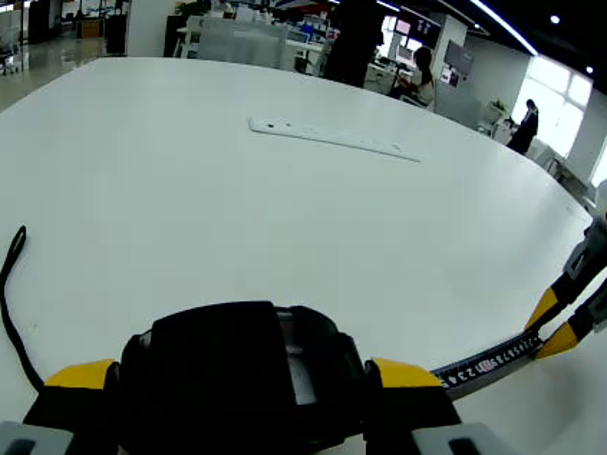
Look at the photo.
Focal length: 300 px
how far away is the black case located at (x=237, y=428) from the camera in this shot 5.7 cm.
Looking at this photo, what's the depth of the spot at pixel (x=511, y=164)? 90.2 cm.
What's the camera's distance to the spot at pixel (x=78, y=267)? 15.5 cm.
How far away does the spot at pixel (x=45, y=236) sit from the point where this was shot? 16.2 cm.
